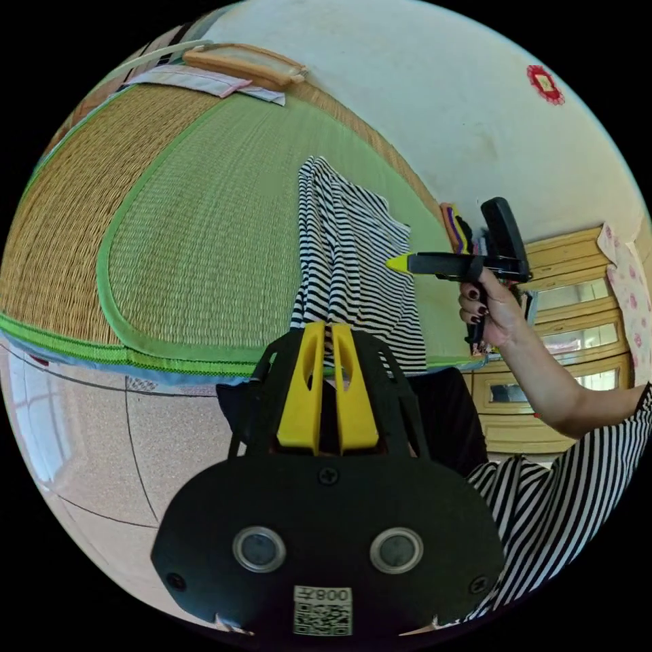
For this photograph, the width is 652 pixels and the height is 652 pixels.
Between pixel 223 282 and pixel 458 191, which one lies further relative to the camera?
pixel 458 191

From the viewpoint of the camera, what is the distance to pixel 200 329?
204 millimetres

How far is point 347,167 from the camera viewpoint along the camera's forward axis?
474 mm

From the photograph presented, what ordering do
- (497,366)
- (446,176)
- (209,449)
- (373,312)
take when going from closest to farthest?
(373,312) < (209,449) < (446,176) < (497,366)

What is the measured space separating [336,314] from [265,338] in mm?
112

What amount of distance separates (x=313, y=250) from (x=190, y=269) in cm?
19.2

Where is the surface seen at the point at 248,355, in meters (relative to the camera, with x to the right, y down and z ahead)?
(-0.104, 0.030, 0.235)

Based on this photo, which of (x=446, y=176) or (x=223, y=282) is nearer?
(x=223, y=282)

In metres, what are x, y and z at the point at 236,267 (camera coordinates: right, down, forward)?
(-0.131, -0.091, 0.246)

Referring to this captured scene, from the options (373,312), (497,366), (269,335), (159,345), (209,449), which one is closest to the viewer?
(159,345)

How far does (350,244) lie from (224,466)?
15.29 inches

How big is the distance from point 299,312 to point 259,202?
0.713 feet

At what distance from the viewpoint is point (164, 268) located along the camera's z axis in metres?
0.179

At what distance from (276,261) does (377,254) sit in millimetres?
276

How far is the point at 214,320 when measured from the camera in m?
0.216

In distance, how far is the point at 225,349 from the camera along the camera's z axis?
22.0 centimetres

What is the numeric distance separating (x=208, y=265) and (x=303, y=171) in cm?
33.0

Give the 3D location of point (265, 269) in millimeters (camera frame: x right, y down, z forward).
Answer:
(-96, -96, 275)

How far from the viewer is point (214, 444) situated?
72.2 centimetres

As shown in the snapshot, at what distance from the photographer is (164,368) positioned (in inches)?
6.81

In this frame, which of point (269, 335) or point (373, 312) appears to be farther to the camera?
point (373, 312)

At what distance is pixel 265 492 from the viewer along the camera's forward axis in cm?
4.2

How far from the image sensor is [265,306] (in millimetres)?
264
